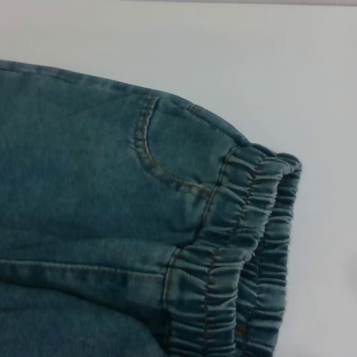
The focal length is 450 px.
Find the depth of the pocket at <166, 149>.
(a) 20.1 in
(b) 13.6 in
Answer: b
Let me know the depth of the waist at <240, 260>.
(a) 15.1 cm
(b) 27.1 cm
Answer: b
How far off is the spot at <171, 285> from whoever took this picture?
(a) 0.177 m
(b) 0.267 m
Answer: b
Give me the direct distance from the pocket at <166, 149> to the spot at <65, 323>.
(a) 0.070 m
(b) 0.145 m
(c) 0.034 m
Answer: b
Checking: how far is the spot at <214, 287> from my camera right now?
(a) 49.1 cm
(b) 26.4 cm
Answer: b
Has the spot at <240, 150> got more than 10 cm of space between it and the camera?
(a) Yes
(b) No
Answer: a
